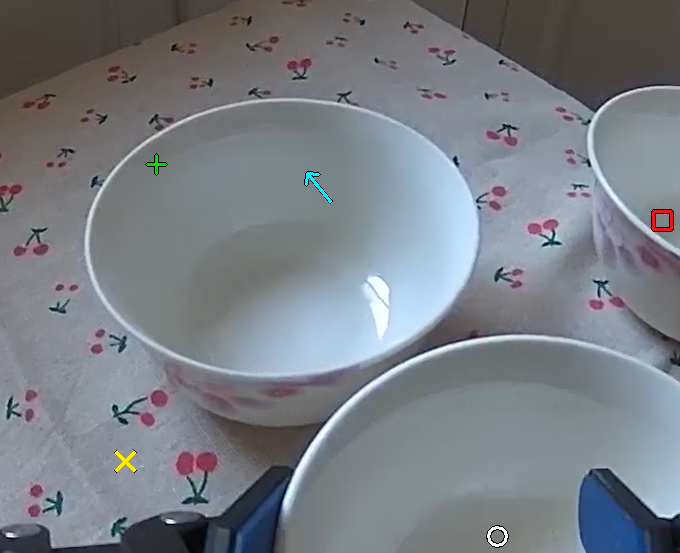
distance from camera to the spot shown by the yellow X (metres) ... 0.20
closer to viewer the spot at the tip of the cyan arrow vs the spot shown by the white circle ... spot shown by the white circle
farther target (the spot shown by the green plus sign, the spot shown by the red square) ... spot shown by the red square
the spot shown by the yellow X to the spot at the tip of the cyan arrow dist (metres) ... 0.11
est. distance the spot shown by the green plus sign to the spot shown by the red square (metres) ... 0.19
